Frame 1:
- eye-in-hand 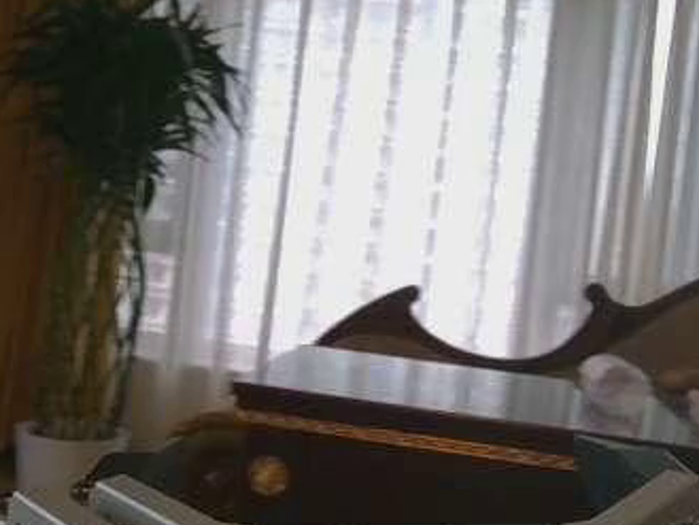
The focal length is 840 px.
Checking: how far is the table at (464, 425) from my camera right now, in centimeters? I'd estimate 91 cm.
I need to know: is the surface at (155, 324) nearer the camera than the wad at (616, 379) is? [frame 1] No.
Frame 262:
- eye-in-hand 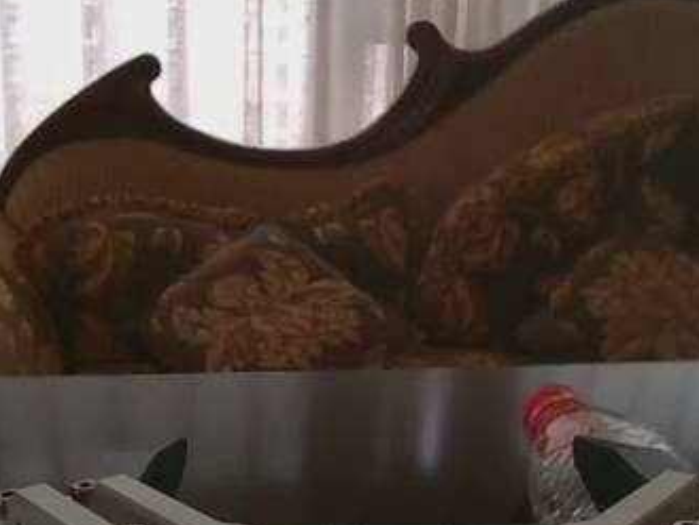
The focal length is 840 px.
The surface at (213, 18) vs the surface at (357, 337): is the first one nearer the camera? No.
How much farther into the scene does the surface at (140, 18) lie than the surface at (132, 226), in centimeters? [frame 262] 68 cm behind.
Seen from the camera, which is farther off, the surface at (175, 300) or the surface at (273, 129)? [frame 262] The farther one is the surface at (273, 129).
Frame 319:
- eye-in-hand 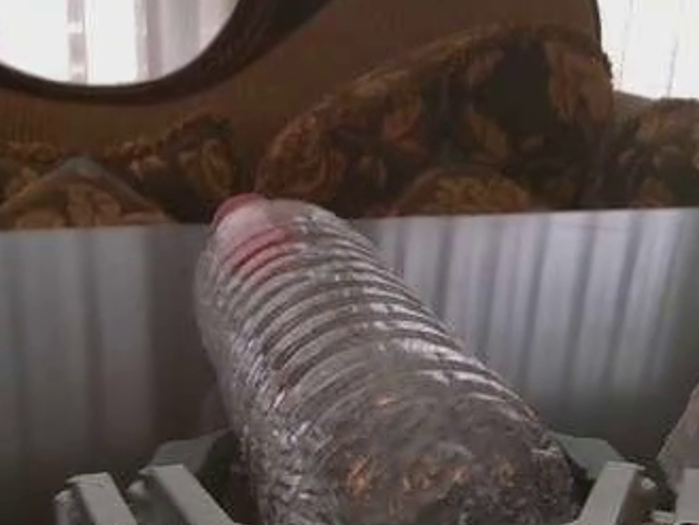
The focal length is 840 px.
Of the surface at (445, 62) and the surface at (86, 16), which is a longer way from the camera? It would be the surface at (86, 16).
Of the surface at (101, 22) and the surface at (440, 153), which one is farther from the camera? The surface at (101, 22), I'd say.
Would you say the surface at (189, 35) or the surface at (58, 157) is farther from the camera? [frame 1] Probably the surface at (58, 157).
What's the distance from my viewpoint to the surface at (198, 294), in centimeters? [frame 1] It's about 323 cm away.
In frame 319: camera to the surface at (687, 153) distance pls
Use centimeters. Its depth is about 142 cm.
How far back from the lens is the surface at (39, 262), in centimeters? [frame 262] 141 cm, roughly.
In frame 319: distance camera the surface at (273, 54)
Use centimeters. Around 165 cm.
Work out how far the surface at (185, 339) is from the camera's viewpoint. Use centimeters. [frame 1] The camera is 324 cm from the surface at (185, 339).
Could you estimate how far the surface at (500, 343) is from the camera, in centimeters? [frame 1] Around 311 cm.
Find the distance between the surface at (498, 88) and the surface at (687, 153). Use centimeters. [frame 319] Close to 35 cm.
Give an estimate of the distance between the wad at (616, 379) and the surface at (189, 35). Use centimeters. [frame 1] Close to 184 cm.
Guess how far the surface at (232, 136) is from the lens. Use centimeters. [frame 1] Its depth is about 318 cm.
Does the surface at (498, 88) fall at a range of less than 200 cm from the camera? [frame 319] Yes.
